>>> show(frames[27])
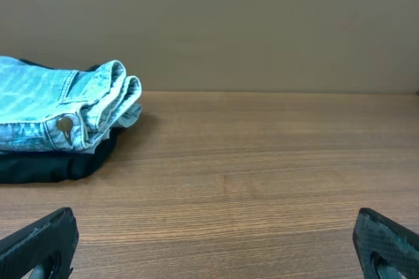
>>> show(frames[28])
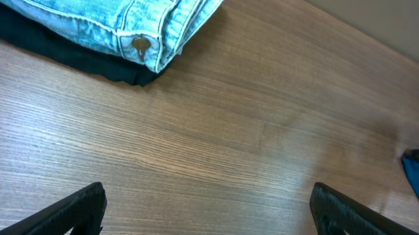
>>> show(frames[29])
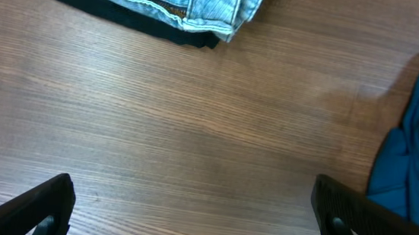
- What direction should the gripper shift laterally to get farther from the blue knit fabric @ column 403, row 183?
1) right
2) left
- 2) left
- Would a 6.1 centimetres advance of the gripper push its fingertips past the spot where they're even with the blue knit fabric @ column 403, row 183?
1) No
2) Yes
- 1) No
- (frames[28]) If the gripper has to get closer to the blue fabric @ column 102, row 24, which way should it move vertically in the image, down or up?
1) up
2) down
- 1) up
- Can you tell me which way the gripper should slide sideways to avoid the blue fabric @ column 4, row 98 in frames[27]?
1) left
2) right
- 2) right
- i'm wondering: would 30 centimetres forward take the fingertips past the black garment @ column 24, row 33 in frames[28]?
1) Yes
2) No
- 1) Yes
